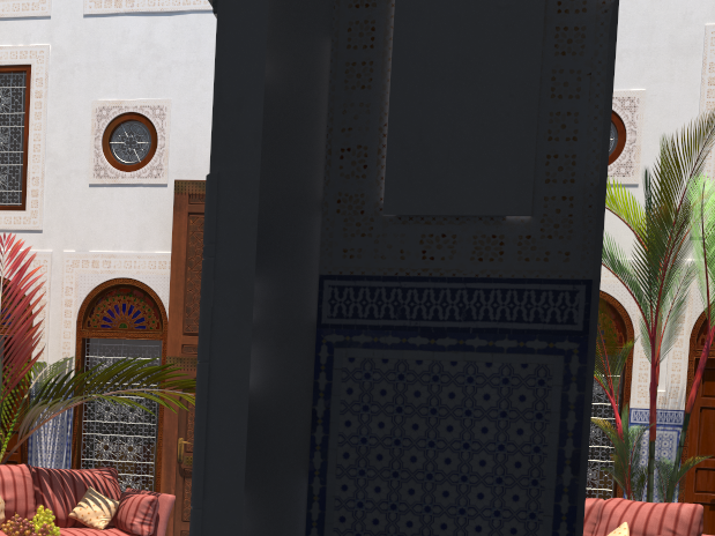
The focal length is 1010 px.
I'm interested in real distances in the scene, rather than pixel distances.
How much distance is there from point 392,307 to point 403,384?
137 millimetres

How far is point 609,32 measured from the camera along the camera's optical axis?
6.11 feet

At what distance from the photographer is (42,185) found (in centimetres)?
698

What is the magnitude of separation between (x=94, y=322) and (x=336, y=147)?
17.1ft

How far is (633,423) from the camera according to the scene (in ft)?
20.3

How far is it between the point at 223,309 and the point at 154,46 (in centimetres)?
576

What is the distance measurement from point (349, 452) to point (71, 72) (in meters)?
5.84

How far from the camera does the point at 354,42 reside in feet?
6.33

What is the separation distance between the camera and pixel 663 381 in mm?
6230

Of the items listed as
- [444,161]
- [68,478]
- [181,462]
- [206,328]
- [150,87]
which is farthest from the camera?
[150,87]

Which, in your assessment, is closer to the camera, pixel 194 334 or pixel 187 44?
pixel 194 334

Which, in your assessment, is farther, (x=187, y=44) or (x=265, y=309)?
(x=187, y=44)

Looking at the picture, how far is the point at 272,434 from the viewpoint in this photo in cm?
184

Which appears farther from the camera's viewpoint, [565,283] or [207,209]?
[565,283]

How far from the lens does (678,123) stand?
6491 millimetres

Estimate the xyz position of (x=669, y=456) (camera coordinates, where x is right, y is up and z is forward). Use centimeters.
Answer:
(188, -113, 614)

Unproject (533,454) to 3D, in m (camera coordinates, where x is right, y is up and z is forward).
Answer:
(0.31, -0.32, 1.76)

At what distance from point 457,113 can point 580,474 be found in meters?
0.66

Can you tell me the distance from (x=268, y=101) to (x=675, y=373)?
4840mm

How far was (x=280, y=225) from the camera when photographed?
75.0 inches

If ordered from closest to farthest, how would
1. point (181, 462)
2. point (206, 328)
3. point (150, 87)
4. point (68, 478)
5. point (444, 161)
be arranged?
point (206, 328), point (444, 161), point (68, 478), point (181, 462), point (150, 87)

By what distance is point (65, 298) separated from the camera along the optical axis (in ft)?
22.4

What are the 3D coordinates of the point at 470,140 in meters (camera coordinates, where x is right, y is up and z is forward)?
(0.19, 0.21, 1.86)
